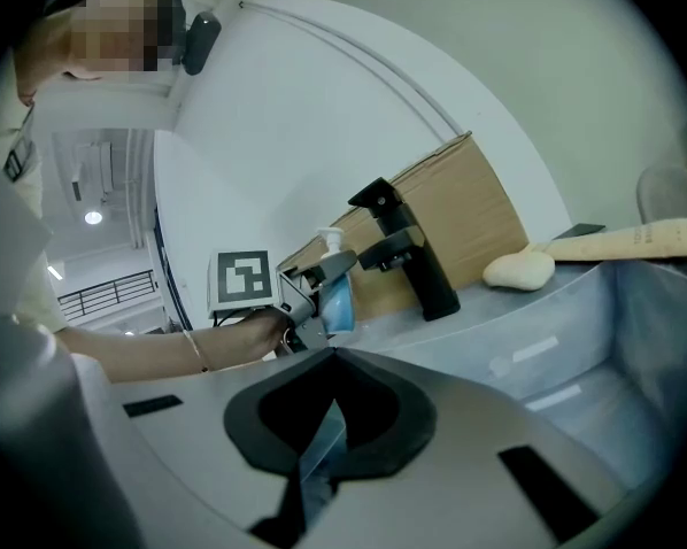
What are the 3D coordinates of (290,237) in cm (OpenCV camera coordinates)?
(-13.9, -9.7, 43.5)

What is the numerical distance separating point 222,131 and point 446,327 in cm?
95.3

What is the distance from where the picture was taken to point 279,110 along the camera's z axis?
1.162 ft

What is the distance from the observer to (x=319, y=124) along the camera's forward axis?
0.316 m

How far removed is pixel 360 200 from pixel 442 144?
0.209m

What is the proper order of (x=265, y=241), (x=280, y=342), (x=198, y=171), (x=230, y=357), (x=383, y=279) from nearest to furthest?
(x=230, y=357) → (x=280, y=342) → (x=383, y=279) → (x=265, y=241) → (x=198, y=171)

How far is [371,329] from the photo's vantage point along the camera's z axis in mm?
283

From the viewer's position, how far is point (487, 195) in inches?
7.48

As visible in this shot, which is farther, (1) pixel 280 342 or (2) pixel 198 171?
(2) pixel 198 171

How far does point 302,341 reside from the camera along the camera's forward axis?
0.584 feet

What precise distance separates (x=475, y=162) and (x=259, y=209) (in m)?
0.530

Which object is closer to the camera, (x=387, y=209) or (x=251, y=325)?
(x=251, y=325)

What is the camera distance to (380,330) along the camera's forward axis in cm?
26.1

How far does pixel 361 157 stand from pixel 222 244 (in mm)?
661

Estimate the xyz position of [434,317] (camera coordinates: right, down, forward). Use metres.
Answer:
(0.113, 0.054, 0.200)

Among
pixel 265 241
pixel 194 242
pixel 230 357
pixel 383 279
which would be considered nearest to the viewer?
pixel 230 357

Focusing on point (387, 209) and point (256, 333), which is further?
point (387, 209)

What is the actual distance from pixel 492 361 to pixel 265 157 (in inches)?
24.88

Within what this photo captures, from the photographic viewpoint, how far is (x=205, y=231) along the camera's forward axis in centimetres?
72.5

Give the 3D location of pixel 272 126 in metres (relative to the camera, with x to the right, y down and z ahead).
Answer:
(-0.200, -0.417, 0.378)

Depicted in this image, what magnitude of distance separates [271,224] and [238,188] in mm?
228

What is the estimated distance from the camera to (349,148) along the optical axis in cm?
30.3

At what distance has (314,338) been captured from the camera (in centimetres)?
18.9
